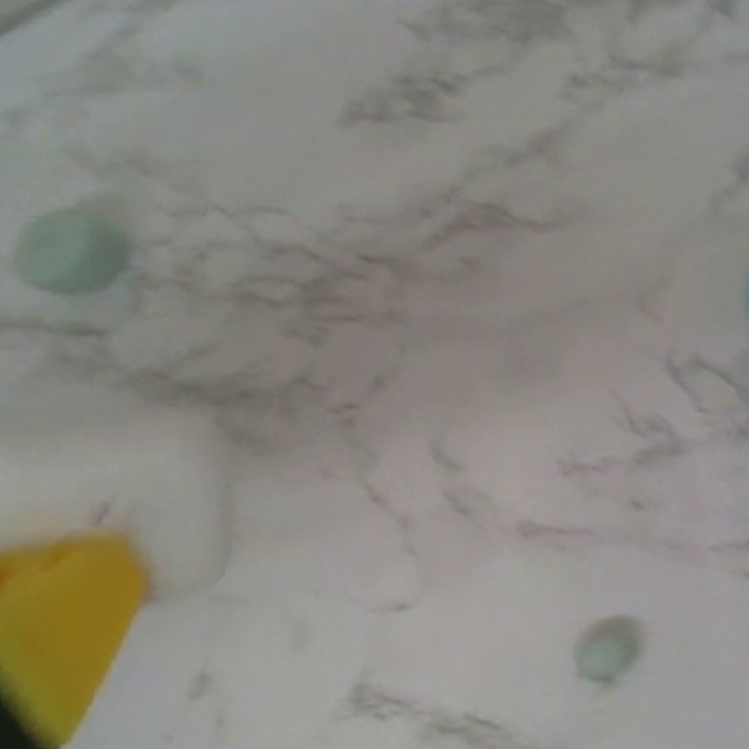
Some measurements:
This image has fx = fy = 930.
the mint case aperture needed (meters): 0.04
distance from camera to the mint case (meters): 0.47
